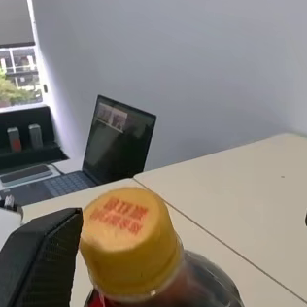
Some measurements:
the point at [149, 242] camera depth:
0.087 m
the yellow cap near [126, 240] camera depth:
0.087 m
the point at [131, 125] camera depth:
0.832 m
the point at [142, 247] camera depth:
0.086 m
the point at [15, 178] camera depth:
0.941 m
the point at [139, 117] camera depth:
0.815 m
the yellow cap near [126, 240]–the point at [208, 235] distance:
0.381 m
